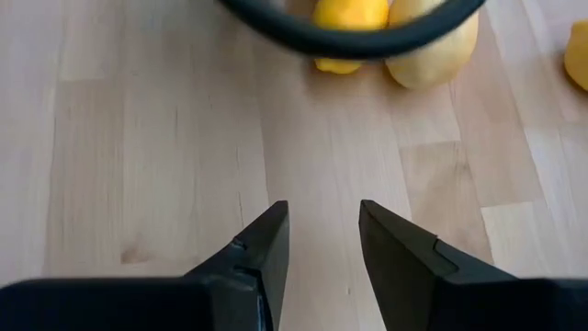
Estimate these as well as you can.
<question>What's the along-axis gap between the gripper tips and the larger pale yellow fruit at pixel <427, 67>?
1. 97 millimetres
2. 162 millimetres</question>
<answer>1. 97 millimetres</answer>
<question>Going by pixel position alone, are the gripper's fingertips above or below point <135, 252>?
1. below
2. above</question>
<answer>2. above</answer>
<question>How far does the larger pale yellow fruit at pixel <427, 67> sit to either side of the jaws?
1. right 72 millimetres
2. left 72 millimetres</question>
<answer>1. right 72 millimetres</answer>
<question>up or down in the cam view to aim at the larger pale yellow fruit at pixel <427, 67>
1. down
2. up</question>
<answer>2. up</answer>
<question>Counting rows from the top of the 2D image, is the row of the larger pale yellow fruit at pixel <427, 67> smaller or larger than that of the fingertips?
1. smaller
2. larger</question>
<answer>1. smaller</answer>
